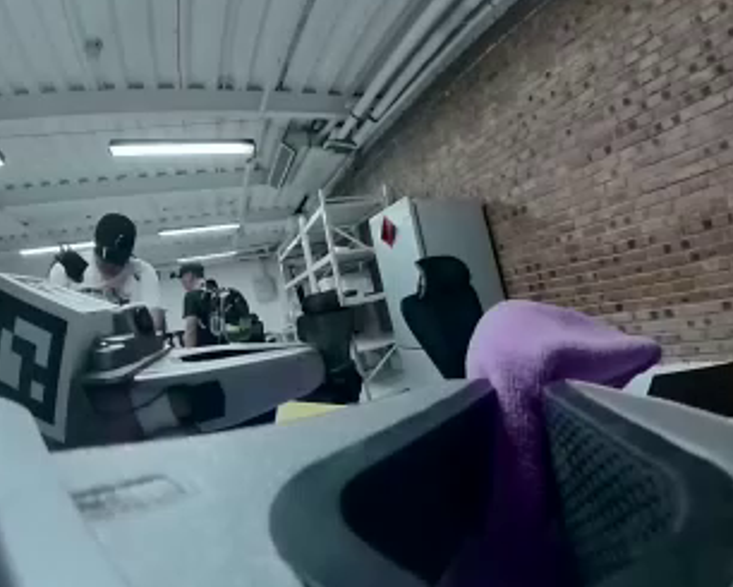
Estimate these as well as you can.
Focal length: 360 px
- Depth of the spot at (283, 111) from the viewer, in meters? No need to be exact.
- Looks like 3.00m.
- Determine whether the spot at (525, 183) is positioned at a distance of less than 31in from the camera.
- No.
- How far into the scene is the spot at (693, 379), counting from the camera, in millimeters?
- 854mm.
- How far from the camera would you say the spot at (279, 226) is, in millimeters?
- Its depth is about 5398mm.
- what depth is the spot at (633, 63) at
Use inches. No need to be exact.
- I'd say 41in.
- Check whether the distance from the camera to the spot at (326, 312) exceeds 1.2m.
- Yes.
